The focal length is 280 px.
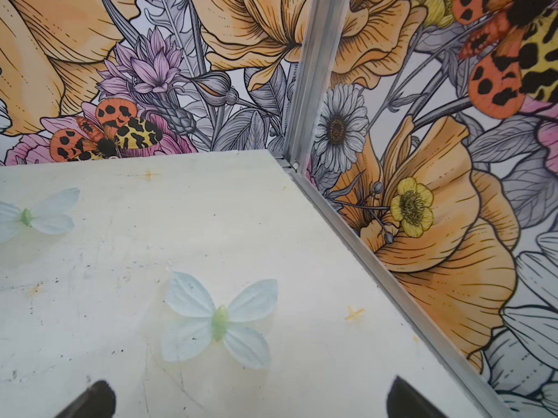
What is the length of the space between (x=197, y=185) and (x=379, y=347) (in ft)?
0.915

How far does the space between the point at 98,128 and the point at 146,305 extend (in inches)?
11.23

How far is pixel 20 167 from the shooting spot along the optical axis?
0.333m

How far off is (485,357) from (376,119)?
0.903 ft

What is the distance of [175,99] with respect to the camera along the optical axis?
0.411m

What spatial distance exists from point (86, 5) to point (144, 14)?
0.202ft

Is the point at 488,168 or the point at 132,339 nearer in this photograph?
the point at 132,339

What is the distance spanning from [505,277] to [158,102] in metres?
0.450

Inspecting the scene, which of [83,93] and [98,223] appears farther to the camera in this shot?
[83,93]

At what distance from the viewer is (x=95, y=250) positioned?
0.255 metres

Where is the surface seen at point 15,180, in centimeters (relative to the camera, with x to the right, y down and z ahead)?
(-32.6, -3.3, 31.2)

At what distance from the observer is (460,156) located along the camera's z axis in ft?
0.978

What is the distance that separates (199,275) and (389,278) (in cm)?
24.7

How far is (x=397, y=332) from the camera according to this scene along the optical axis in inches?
9.95

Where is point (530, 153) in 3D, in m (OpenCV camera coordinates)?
(0.198, -0.039, 0.252)

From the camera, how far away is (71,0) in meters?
0.306

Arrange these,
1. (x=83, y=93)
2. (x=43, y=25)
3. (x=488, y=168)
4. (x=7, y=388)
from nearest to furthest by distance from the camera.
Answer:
(x=7, y=388), (x=488, y=168), (x=43, y=25), (x=83, y=93)

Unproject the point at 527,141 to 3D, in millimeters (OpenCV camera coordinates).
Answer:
(197, -48, 253)

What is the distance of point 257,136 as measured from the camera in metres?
0.505

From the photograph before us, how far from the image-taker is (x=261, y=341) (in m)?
0.218

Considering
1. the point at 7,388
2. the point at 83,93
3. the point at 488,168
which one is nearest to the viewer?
the point at 7,388

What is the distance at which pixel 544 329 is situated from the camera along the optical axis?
248 mm

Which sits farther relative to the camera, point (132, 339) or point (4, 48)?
point (4, 48)
